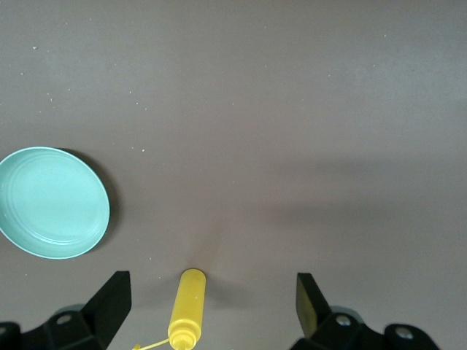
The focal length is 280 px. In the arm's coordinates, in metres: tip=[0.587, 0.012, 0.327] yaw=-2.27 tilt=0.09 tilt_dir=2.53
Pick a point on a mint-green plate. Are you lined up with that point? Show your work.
Mint-green plate: pixel (54, 200)
Where the gripper would land: (225, 171)
Gap right in the image ≈ -0.301 m
Gap up in the image ≈ -0.045 m
Image right, in the arm's axes = (cos(yaw), sin(yaw)) = (cos(-2.27), sin(-2.27)) = (-0.644, -0.765)
Image up, in the arm's axes = (-sin(yaw), cos(yaw)) = (0.765, -0.644)
Move = gap right × image right + gap up × image up = -0.301 × (-0.644, -0.765) + (-0.045) × (0.765, -0.644) = (0.159, 0.259) m
Target = tip + move = (0.587, 0.012) + (0.159, 0.259) = (0.746, 0.271) m
Length of the move = √(0.159² + 0.259²) = 0.304 m
Lined up (within 0.02 m)? 0.304 ≥ 0.02, so no
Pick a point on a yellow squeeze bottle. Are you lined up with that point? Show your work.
Yellow squeeze bottle: pixel (184, 331)
Where the gripper would land: (225, 171)
Gap right in the image ≈ -0.057 m
Gap up in the image ≈ -0.188 m
Image right, in the arm's axes = (cos(yaw), sin(yaw)) = (cos(-2.27), sin(-2.27)) = (-0.644, -0.765)
Image up, in the arm's axes = (-sin(yaw), cos(yaw)) = (0.765, -0.644)
Move = gap right × image right + gap up × image up = -0.057 × (-0.644, -0.765) + (-0.188) × (0.765, -0.644) = (-0.107, 0.165) m
Target = tip + move = (0.587, 0.012) + (-0.107, 0.165) = (0.480, 0.177) m
Length of the move = √((-0.107)² + 0.165²) = 0.197 m
Lined up (within 0.02 m)? 0.197 ≥ 0.02, so no
